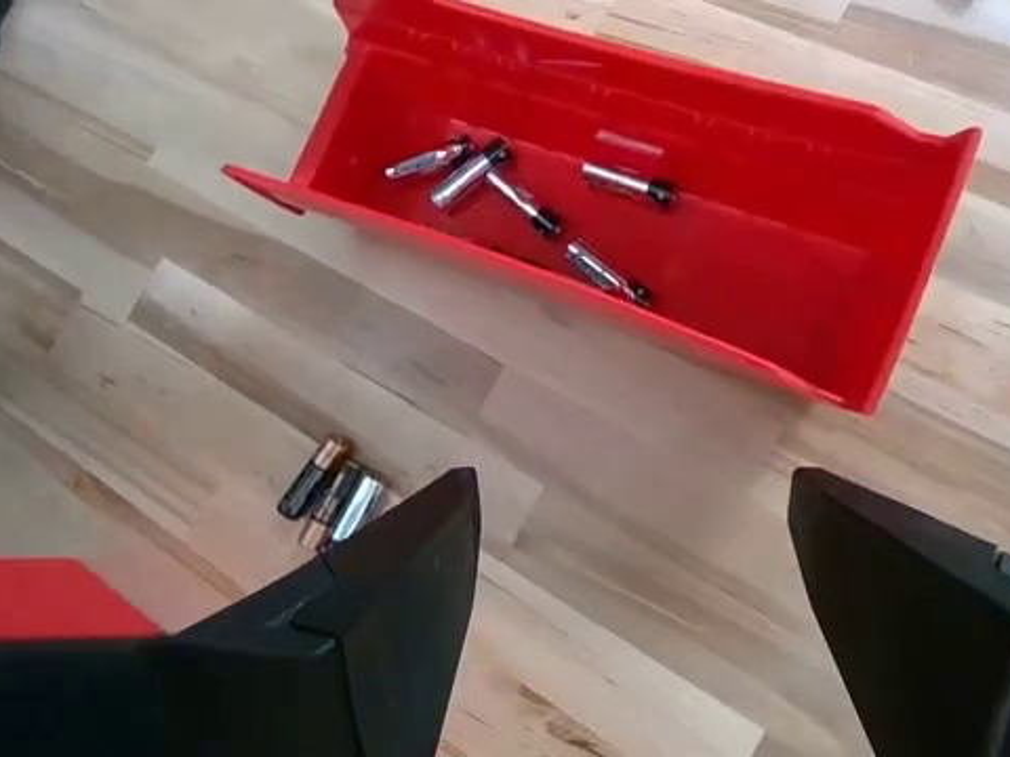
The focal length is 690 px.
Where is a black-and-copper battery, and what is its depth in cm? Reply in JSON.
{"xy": [308, 486], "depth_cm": 35.8}
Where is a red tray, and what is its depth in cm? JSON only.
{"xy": [785, 259], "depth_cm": 33.2}
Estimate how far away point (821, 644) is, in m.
0.31
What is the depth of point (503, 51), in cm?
29.3
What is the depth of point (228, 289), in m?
0.40
